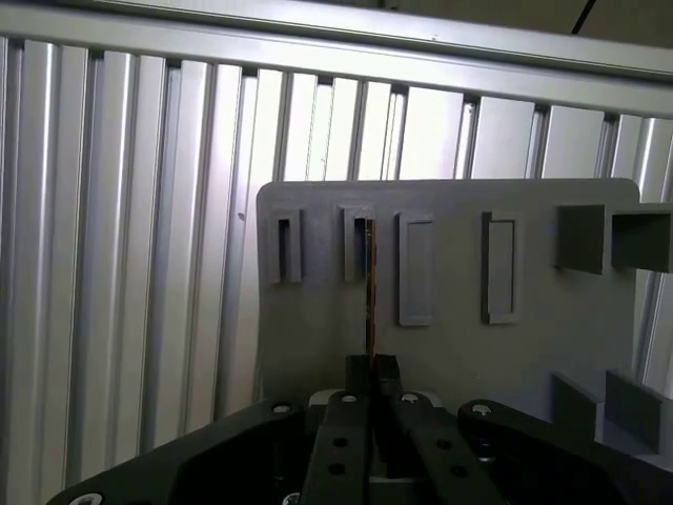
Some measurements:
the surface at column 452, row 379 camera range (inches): 8.9
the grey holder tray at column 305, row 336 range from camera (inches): 8.6
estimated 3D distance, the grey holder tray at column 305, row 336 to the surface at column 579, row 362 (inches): 6.0
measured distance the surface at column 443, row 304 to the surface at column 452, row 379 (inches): 1.7
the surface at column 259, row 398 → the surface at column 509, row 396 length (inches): 5.4
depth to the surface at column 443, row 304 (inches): 8.7
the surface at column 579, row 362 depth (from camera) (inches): 9.0
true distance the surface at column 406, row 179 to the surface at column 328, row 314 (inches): 3.2
